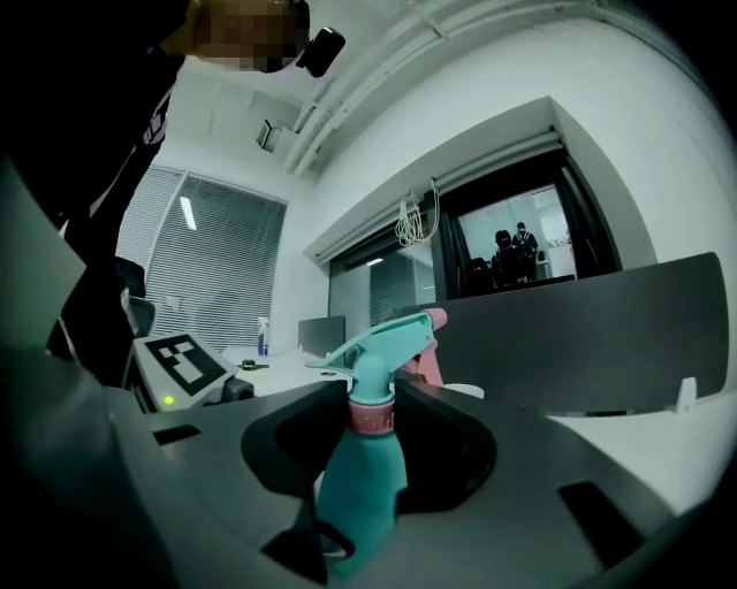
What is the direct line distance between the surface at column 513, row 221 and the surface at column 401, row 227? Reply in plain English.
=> Straight line: 642 mm.
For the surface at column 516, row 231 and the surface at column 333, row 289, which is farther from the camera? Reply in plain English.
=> My answer is the surface at column 333, row 289.
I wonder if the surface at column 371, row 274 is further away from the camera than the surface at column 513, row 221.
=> yes
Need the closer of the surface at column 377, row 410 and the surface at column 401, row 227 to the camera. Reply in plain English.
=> The nearer one is the surface at column 377, row 410.
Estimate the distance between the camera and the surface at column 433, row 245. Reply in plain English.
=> 872 mm or so.
